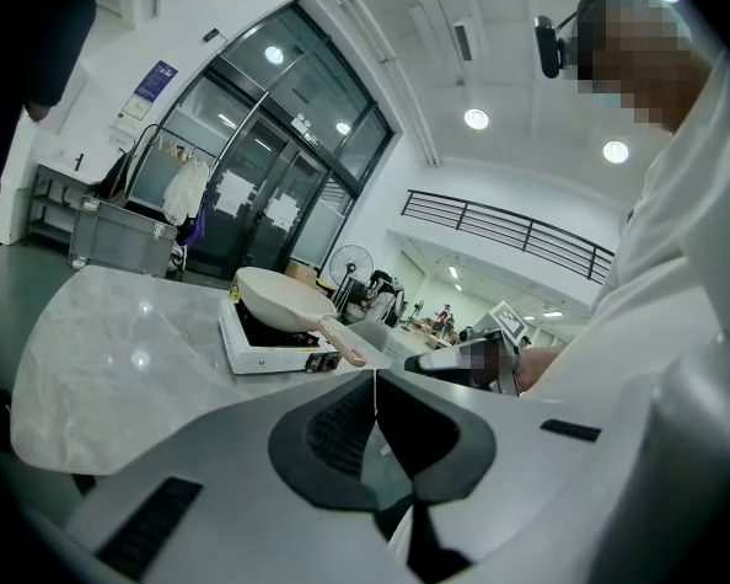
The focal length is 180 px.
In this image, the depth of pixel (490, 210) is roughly 3.37 meters.
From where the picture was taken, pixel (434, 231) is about 3.97 meters away.
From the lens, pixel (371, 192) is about 3.61 meters away.
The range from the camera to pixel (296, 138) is 2.27 meters.
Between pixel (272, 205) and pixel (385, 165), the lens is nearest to pixel (272, 205).
